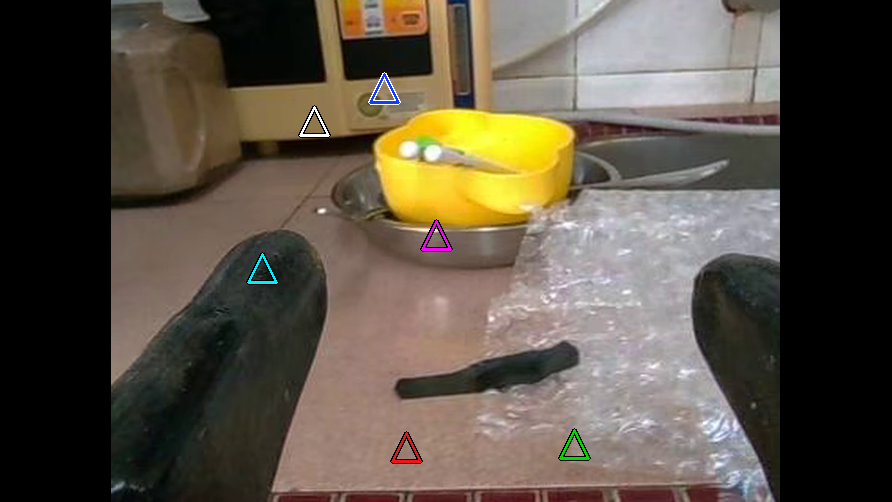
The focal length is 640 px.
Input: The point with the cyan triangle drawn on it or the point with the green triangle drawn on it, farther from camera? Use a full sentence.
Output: Measured from the camera, the farther of the point with the cyan triangle drawn on it and the point with the green triangle drawn on it is the point with the green triangle drawn on it.
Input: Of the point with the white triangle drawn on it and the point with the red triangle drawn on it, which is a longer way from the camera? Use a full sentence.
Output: Between the point with the white triangle drawn on it and the point with the red triangle drawn on it, the greater distance from the camera belongs to the point with the white triangle drawn on it.
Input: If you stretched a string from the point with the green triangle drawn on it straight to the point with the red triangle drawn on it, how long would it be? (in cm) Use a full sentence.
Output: In the real scene, the point with the green triangle drawn on it and the point with the red triangle drawn on it are separated by 5.5 centimetres, point to point.
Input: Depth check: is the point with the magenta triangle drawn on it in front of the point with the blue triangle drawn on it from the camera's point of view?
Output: Yes.
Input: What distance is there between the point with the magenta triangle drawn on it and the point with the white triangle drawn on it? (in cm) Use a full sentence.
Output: The Euclidean distance from the point with the magenta triangle drawn on it to the point with the white triangle drawn on it measures 25.9 centimetres.
